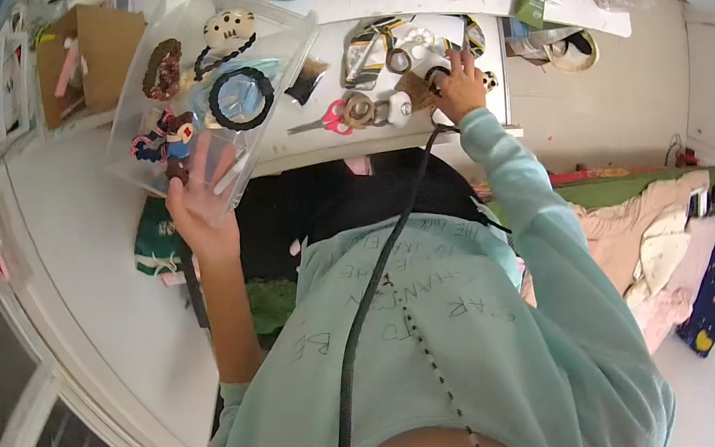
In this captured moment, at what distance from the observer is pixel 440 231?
40.0 centimetres

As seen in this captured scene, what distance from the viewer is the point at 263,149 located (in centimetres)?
55.0

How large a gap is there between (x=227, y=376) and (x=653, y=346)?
1.985m

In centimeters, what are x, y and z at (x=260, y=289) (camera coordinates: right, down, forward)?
(-26.9, 17.9, 84.4)

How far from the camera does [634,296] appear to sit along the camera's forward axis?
1045 millimetres

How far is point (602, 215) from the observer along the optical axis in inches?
34.49

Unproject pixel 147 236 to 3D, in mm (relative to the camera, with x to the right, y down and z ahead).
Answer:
(-670, 26, 868)

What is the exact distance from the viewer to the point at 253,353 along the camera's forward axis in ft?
1.153

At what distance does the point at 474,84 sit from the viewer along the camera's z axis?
1.393 feet

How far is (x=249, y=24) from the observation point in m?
0.249

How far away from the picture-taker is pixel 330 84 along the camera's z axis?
509 millimetres

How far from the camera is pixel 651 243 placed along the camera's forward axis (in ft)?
2.996

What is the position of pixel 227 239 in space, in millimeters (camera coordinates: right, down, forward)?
(-139, 15, 323)
